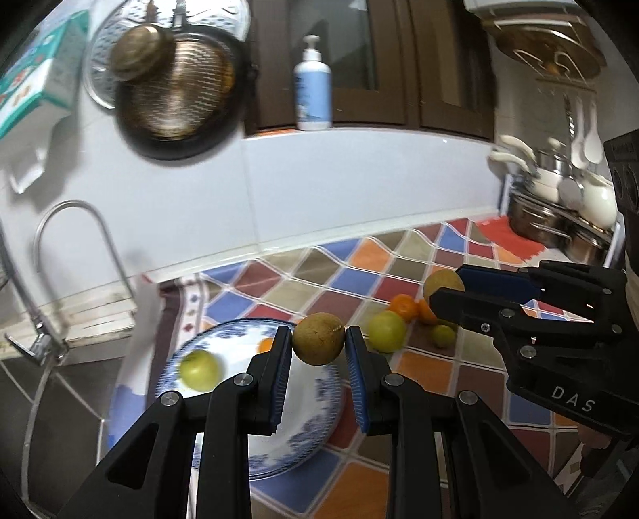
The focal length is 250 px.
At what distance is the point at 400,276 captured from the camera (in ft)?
1.409

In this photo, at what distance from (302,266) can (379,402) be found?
1.265ft

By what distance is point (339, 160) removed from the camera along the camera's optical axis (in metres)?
0.425

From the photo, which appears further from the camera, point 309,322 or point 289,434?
point 289,434

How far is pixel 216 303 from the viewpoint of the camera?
392 millimetres

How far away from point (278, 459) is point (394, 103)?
0.653 m

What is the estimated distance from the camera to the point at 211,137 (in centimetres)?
31.5

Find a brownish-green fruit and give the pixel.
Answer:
(318, 339)

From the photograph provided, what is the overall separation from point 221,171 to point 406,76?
1.545 feet

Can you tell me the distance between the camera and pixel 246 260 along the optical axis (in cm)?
42.3

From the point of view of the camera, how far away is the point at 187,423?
0.059 m

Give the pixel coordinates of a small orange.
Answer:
(265,345)

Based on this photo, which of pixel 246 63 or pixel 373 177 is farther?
pixel 373 177

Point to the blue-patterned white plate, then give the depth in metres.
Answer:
[309,436], 0.187 metres

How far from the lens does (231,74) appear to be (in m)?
0.262

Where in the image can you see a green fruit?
[198, 370]

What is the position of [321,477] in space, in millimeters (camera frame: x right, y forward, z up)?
(3, 156, -192)

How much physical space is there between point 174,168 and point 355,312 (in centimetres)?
36.5

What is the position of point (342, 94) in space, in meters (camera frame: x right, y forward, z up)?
(0.049, 0.431, 0.343)

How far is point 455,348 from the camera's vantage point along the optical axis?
27.6 centimetres

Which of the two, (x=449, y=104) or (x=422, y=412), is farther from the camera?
(x=449, y=104)
